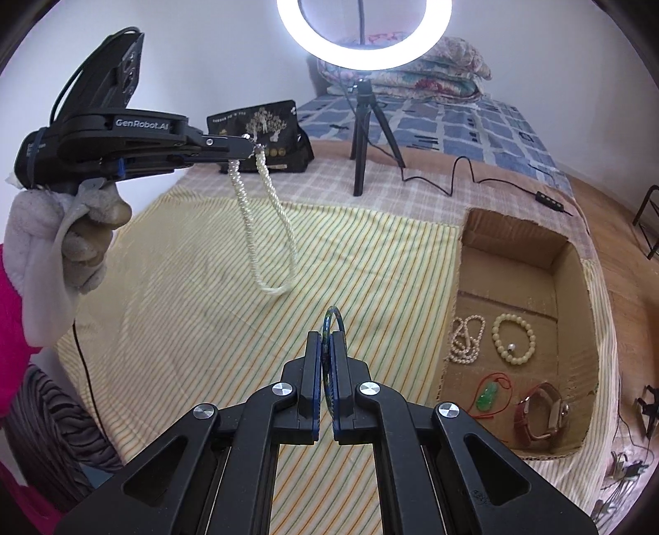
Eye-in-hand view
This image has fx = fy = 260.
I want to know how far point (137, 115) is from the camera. ~8.8 centimetres
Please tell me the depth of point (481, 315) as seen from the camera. ~24.2 centimetres
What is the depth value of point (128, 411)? ~21.3 centimetres
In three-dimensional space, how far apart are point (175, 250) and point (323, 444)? ~37.6 centimetres
